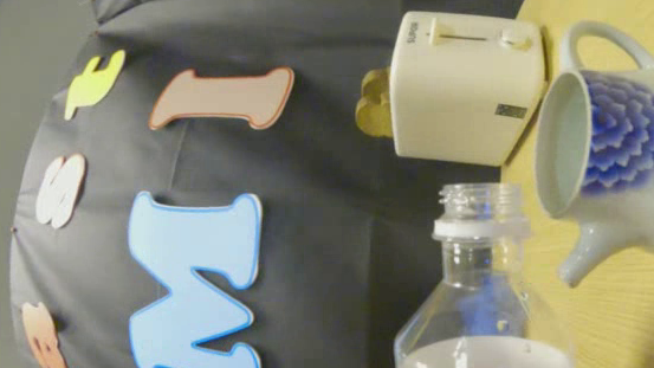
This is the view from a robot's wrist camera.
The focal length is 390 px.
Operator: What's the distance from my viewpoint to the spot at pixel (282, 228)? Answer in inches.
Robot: About 23.7 in from the camera.
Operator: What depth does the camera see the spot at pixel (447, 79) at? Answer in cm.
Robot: 33.4 cm, roughly.
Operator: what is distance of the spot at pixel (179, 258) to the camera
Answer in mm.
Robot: Its depth is about 632 mm.
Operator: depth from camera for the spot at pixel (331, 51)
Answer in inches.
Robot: Its depth is about 27.1 in.
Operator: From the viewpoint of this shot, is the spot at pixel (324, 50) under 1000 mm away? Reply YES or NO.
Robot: YES
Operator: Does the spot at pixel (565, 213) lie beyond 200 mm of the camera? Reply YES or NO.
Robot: NO
